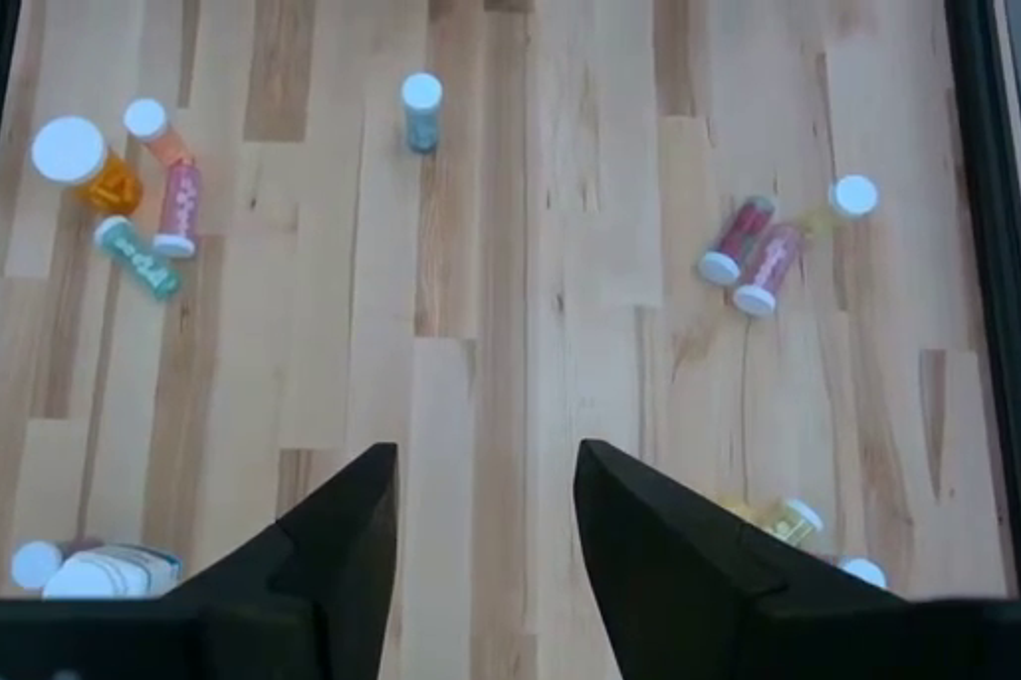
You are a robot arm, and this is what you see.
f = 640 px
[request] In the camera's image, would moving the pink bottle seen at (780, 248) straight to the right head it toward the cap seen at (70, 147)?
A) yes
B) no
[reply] B
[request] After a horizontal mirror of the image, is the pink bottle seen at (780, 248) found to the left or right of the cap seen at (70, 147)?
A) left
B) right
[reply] A
